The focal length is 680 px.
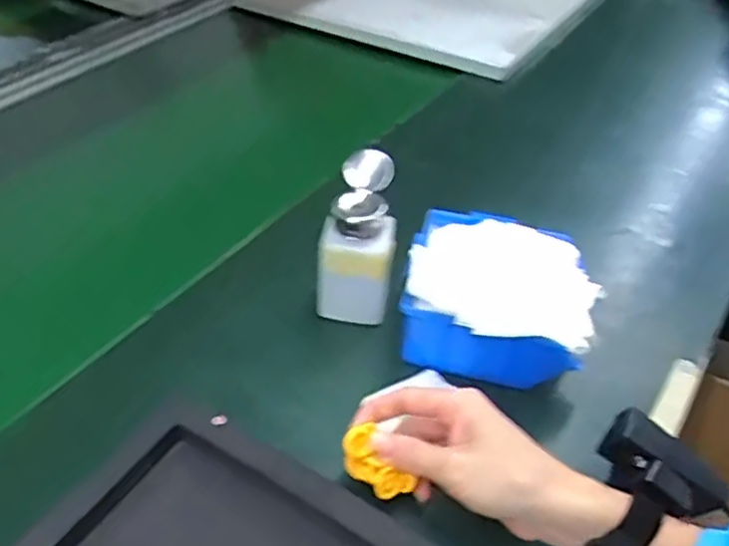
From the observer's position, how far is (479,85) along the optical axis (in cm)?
83.8

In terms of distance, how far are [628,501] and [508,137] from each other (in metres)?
0.519

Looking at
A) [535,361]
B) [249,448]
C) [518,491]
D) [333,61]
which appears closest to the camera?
[518,491]

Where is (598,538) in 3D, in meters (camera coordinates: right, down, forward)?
(0.129, 0.147, 0.374)

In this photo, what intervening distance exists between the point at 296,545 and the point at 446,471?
0.099 m

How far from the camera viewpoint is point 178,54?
112.3cm

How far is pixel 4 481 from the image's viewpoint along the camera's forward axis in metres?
0.447

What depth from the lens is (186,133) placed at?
1.254 meters

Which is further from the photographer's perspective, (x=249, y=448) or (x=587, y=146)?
(x=587, y=146)

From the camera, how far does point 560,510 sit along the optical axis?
37.7cm

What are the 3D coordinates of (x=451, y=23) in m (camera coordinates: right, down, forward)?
(0.125, -0.360, 0.978)

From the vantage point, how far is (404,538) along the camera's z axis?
0.395 metres

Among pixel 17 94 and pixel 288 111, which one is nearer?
pixel 17 94

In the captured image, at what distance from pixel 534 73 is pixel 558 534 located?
2.012ft

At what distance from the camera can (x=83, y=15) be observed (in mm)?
1011

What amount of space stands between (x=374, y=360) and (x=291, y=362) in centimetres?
6.5

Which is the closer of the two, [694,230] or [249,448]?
[249,448]

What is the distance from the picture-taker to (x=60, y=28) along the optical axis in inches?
42.09

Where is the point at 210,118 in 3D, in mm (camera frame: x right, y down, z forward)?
(-275, -278, 1216)

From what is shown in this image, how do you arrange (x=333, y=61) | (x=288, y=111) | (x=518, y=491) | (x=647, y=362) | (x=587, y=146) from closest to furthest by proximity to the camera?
(x=518, y=491)
(x=647, y=362)
(x=587, y=146)
(x=333, y=61)
(x=288, y=111)

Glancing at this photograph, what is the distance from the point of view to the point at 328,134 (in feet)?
3.426

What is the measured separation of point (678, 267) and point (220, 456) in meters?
0.452

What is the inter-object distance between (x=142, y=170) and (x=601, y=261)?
3.142 feet
